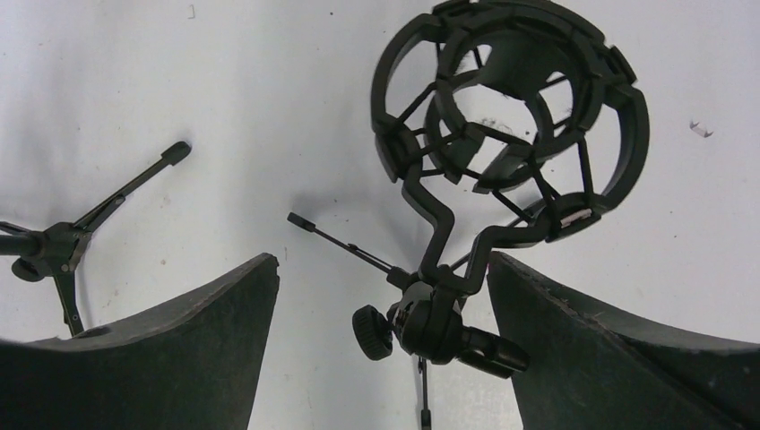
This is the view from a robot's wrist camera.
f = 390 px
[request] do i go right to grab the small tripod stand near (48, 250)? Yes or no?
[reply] no
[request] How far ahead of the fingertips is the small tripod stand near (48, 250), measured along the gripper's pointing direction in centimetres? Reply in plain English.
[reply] The approach depth from the fingertips to the small tripod stand near (48, 250) is about 7.7 cm.
